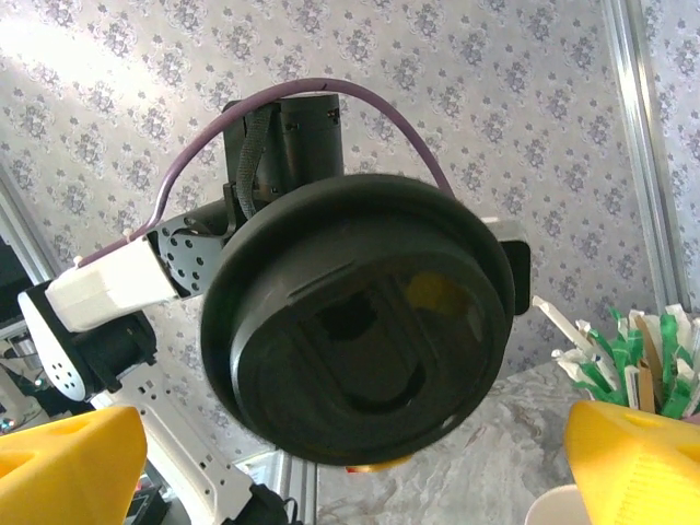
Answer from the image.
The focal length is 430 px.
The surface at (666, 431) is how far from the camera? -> 7.4cm
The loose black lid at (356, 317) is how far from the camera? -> 9.6cm
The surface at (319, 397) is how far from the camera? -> 10.4cm
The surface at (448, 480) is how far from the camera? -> 59.5cm
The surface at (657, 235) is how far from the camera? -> 76.3cm
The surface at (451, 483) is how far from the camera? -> 58.9cm
